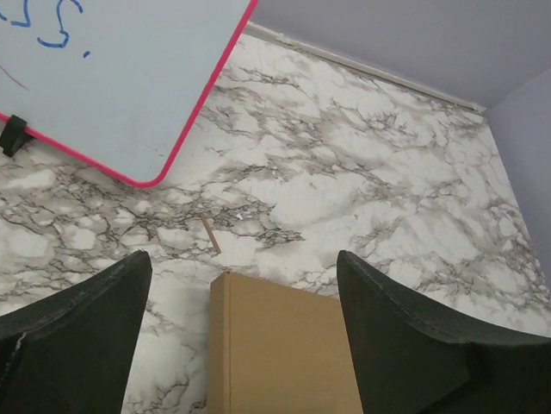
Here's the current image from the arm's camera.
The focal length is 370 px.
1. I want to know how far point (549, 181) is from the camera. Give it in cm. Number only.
77.1
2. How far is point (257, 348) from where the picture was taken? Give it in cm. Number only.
32.3
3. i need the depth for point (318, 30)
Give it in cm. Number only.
63.3
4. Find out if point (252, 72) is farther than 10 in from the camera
yes
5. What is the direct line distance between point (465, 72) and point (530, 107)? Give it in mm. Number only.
176
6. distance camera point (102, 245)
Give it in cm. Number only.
35.4
